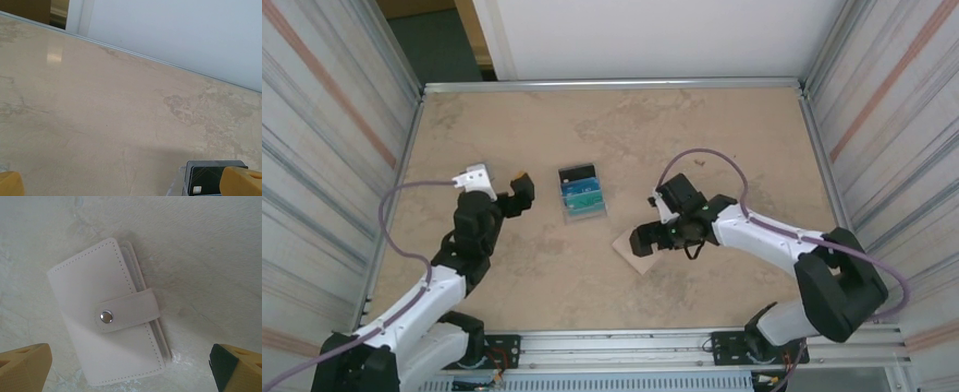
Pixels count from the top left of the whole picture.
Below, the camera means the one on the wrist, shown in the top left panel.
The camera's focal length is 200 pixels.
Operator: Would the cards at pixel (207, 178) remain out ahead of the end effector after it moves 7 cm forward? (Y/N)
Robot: Y
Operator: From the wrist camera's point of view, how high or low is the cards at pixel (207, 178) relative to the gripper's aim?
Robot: Approximately 11 cm down.
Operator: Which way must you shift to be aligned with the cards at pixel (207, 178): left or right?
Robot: Right, as far as I can tell.
